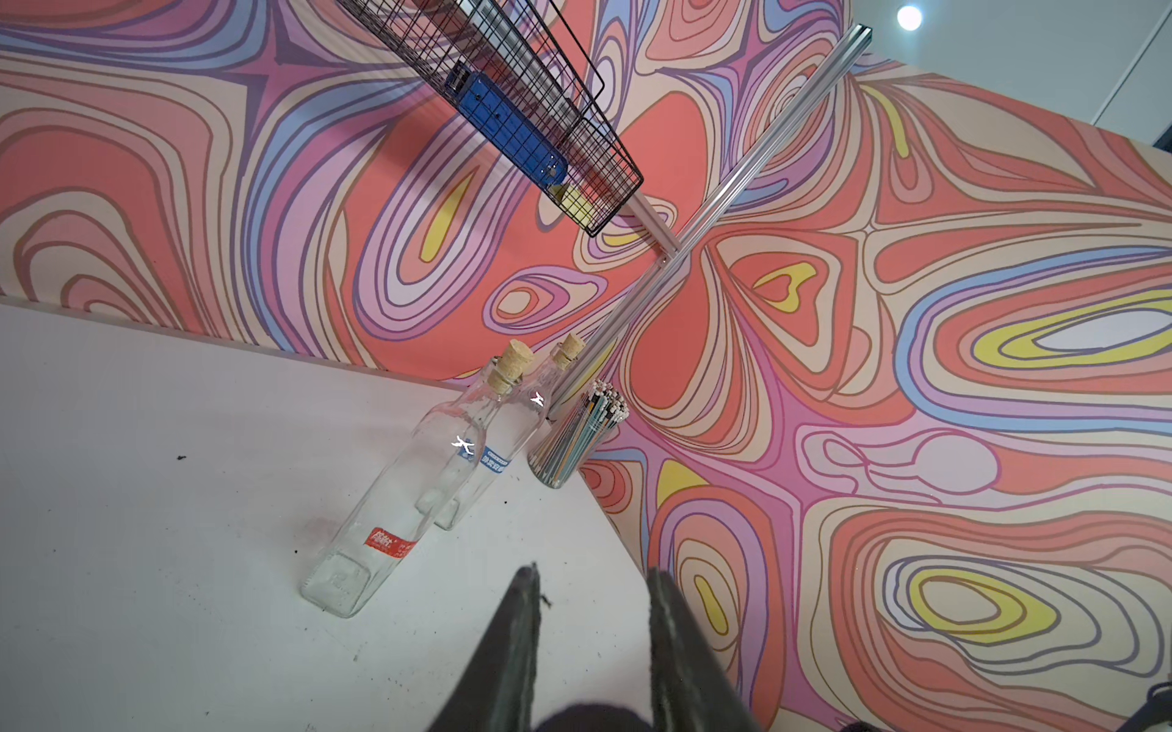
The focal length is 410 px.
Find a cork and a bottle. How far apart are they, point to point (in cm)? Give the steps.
Cork: pixel (514, 359), depth ≈ 29.6 cm
Bottle: pixel (417, 484), depth ≈ 31.3 cm
Gap in the image plane ≈ 11.8 cm
Depth gap = 31.3 − 29.6 = 1.7 cm
Total distance = √(gap in the image plane² + depth gap²) = √(11.8² + 1.7²) = 11.9 cm
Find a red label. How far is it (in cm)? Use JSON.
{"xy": [380, 540], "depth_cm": 32.3}
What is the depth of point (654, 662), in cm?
8.0
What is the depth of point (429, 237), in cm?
57.8
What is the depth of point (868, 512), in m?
0.634
